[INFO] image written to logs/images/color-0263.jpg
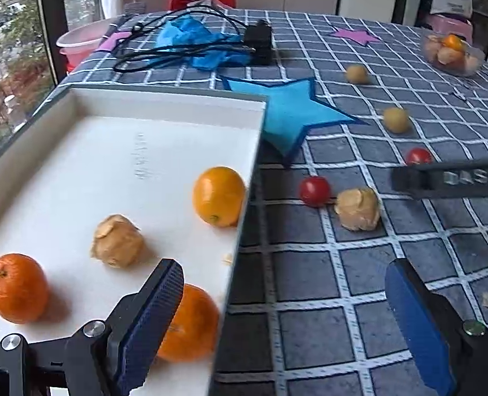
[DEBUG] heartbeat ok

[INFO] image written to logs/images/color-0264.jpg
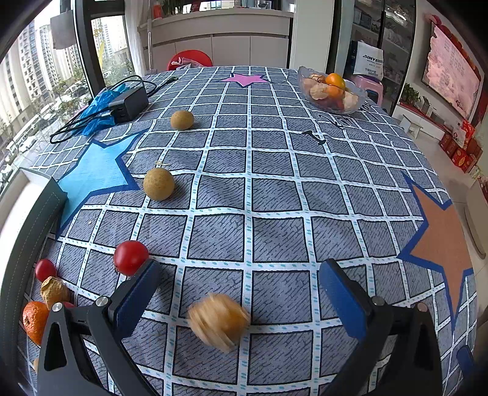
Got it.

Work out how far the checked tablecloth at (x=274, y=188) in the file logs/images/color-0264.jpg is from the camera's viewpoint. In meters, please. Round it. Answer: 0.15 m
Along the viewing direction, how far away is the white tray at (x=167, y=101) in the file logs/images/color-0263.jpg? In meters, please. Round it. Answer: 0.27 m
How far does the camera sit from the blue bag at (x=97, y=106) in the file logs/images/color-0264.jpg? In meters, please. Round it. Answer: 0.24 m
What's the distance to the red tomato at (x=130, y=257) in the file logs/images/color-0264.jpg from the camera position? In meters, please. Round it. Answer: 0.10 m
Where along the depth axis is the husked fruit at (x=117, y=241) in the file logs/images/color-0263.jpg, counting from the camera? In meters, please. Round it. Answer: 0.16 m
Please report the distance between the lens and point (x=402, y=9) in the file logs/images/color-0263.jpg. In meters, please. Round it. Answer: 1.30 m
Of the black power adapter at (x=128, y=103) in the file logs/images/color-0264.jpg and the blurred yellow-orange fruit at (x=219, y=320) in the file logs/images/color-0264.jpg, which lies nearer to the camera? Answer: the blurred yellow-orange fruit
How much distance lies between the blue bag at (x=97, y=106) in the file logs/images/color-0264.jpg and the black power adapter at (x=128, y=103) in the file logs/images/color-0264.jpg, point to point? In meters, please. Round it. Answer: 0.11 m
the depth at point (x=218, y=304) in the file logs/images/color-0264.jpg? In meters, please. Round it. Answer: 0.08 m
